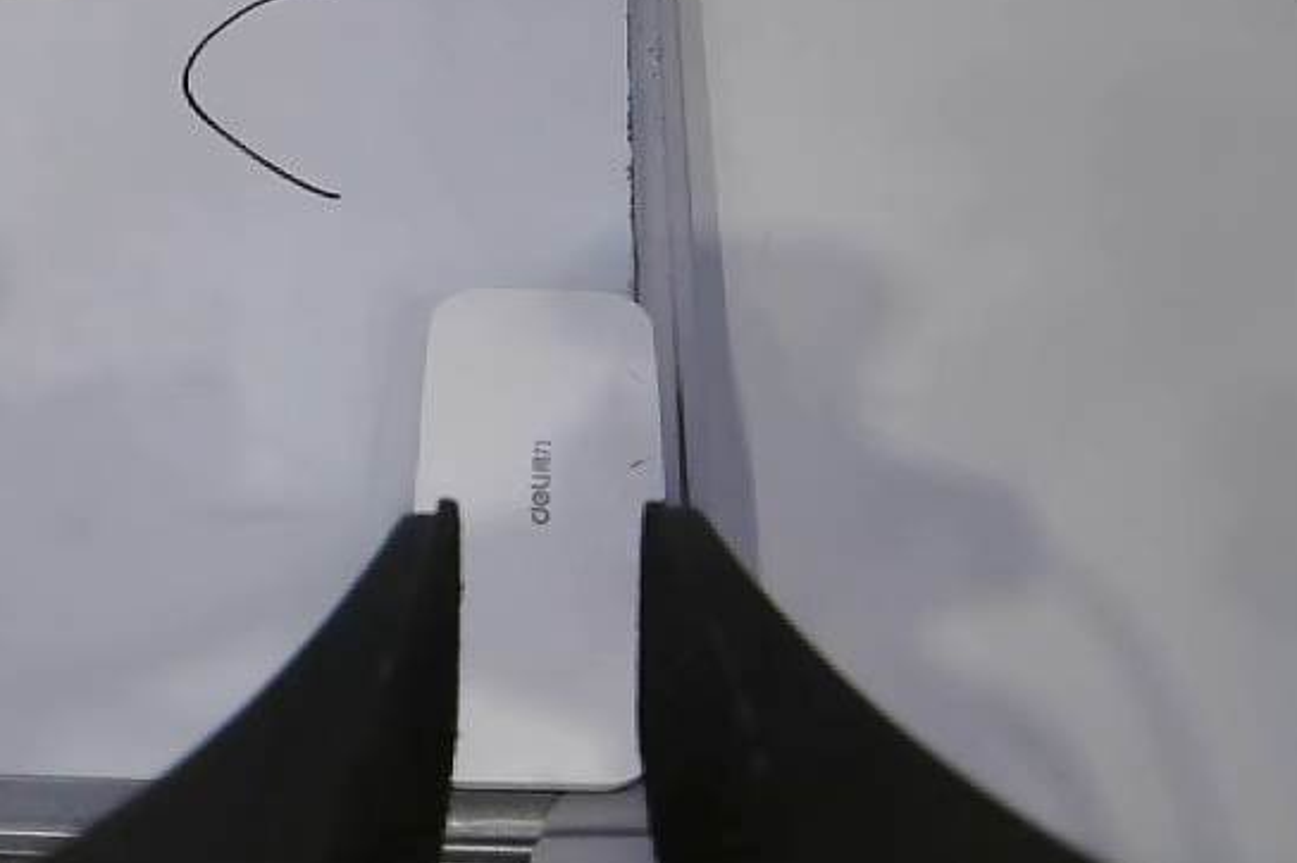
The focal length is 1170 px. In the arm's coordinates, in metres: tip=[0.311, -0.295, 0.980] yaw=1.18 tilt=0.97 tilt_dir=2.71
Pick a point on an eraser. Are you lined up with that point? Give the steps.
Eraser: pixel (532, 492)
Where the gripper would land if lowered straight down: (490, 844)
Offset right in the picture: about 0.009 m
Offset up in the picture: about 0.075 m
Picture right, in the arm's axes = (cos(yaw), sin(yaw)) = (cos(1.18), sin(1.18)) = (0.381, 0.925)
Picture up, in the arm's axes = (-sin(yaw), cos(yaw)) = (-0.925, 0.381)
Move = offset right * picture right + offset up * picture up = 0.009 * (0.381, 0.925) + 0.075 * (-0.925, 0.381) = (-0.066, 0.037) m
Goal = tip + move = (0.311, -0.295) + (-0.066, 0.037) = (0.245, -0.258) m
Length of the move = sqrt((-0.066)^2 + 0.037^2) = 0.076 m
Lined up (within 0.02 m)? 0.076 >= 0.02, so no
